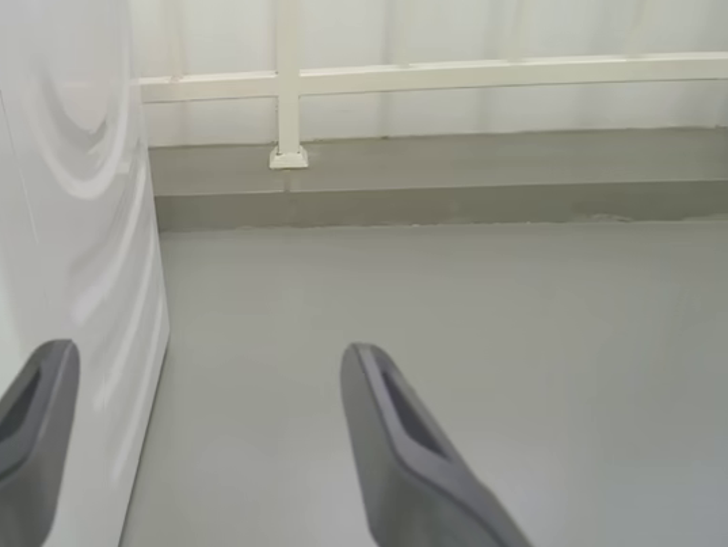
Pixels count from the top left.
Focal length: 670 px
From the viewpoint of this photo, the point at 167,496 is 68 cm away.
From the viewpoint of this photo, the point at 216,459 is 73 cm away.
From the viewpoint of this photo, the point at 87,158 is 53 cm away.
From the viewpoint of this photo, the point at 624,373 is 92 cm away.
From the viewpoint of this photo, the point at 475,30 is 130 cm away.
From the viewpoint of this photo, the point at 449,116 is 146 cm away.
